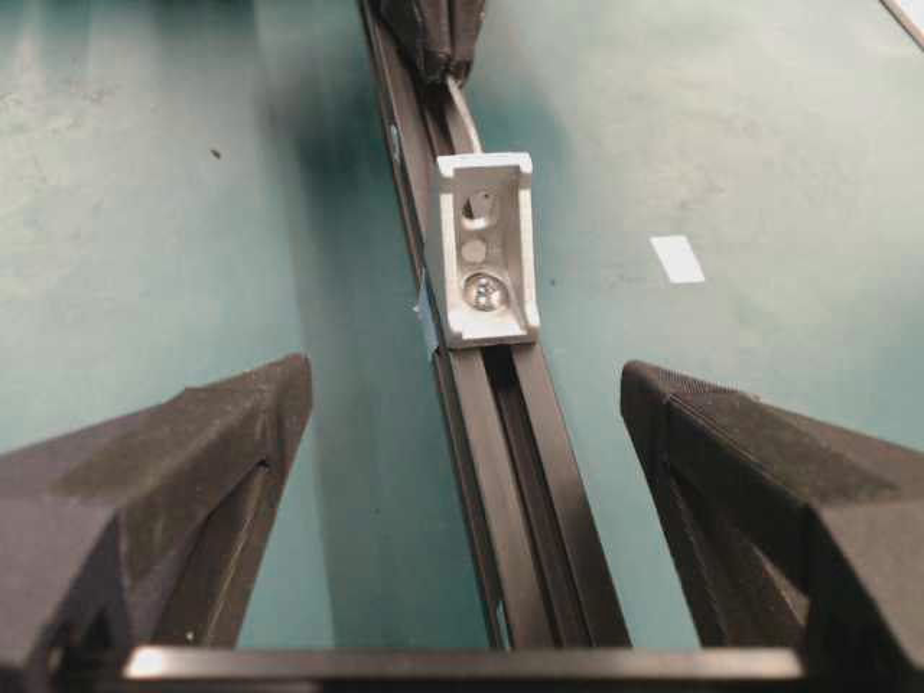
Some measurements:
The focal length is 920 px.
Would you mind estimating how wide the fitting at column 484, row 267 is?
22 millimeters
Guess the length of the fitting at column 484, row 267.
37 millimeters
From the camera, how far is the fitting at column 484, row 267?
194 millimeters
